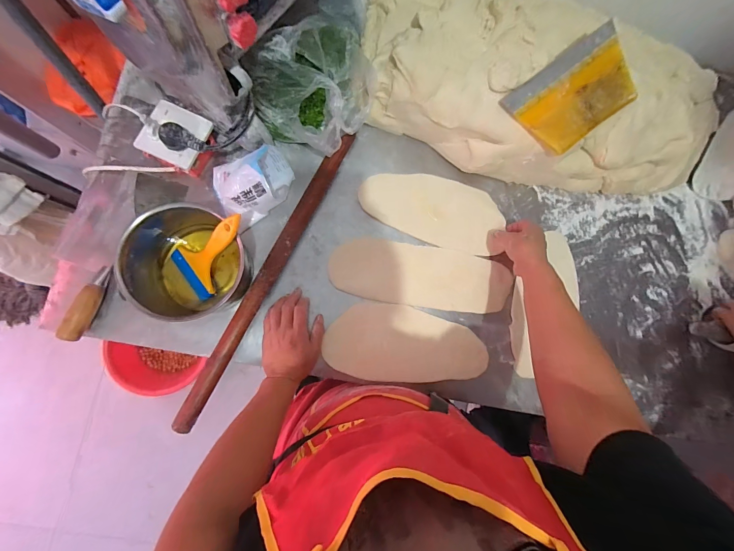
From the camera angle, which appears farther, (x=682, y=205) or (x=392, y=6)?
(x=682, y=205)

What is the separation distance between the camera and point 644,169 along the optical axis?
0.568 metres

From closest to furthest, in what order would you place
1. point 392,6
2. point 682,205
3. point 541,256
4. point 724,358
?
point 541,256, point 392,6, point 724,358, point 682,205

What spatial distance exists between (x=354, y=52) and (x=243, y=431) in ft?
1.905

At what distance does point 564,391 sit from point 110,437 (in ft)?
4.687

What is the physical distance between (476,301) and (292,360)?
334 millimetres

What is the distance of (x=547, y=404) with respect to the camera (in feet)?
1.221

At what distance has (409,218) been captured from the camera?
57.6 centimetres

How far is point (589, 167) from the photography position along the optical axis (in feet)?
1.822

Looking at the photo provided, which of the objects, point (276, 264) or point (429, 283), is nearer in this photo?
point (276, 264)

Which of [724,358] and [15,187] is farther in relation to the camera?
[724,358]

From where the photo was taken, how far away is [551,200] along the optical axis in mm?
610

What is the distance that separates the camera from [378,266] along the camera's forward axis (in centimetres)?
54.2

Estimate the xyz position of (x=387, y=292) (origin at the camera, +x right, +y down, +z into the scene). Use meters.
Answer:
(0.036, 0.029, 0.544)

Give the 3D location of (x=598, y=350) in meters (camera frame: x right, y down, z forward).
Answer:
(0.275, 0.090, 0.370)

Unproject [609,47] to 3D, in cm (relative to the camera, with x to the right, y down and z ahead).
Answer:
(37.2, -35.0, 47.7)

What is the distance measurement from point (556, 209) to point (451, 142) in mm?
251

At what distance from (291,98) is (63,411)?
135.3 centimetres

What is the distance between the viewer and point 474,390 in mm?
555

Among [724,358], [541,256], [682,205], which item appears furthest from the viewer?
[682,205]

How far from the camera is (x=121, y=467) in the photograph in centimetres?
111.8

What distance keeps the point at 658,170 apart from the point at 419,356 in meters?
0.554

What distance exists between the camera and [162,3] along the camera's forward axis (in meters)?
0.261
